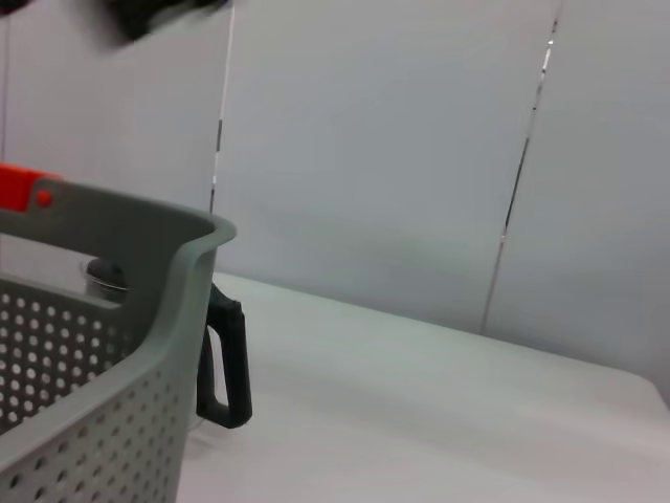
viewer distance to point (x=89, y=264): 45 cm
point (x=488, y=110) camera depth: 77 cm
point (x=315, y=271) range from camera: 87 cm
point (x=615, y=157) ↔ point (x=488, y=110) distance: 15 cm
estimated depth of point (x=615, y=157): 75 cm
